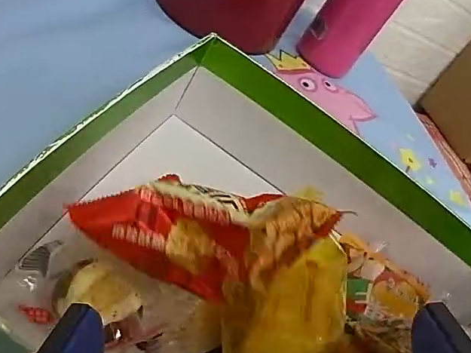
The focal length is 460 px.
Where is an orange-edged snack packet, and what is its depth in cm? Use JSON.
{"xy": [199, 237], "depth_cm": 18.6}
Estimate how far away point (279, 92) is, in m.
0.269
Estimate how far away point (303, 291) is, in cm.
17.9
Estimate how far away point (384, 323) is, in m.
0.210
